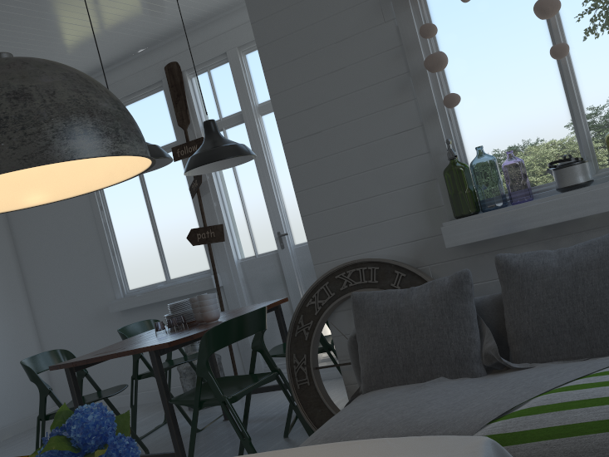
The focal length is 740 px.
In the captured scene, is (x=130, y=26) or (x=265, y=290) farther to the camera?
(x=265, y=290)

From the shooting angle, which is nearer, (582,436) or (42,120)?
(42,120)

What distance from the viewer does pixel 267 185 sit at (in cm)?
718

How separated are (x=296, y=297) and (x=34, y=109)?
5.75 meters

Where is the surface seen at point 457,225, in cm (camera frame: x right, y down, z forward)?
(78, -1, 380)

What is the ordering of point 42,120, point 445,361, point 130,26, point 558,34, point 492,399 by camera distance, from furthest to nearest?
point 130,26 > point 558,34 > point 445,361 > point 492,399 > point 42,120

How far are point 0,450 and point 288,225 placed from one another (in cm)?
385

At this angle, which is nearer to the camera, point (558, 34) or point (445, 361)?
point (445, 361)

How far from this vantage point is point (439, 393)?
10.2 ft

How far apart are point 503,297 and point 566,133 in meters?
0.94

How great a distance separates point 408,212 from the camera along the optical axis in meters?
4.08

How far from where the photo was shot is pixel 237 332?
4221mm

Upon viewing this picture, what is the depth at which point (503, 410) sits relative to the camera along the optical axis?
2.70m

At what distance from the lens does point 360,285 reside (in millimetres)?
4179

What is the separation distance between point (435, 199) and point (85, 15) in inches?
153

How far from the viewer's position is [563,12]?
3.69 meters

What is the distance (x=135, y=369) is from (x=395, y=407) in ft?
12.0

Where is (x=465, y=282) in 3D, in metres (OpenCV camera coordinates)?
(0.75, 0.25, 3.43)

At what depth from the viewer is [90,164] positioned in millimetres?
2016

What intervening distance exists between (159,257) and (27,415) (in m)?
2.59

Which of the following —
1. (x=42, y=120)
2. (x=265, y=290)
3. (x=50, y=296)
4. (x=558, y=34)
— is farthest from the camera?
(x=50, y=296)

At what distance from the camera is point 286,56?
4333 mm

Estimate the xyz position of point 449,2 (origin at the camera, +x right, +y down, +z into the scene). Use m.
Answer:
(0.76, -1.18, 3.94)
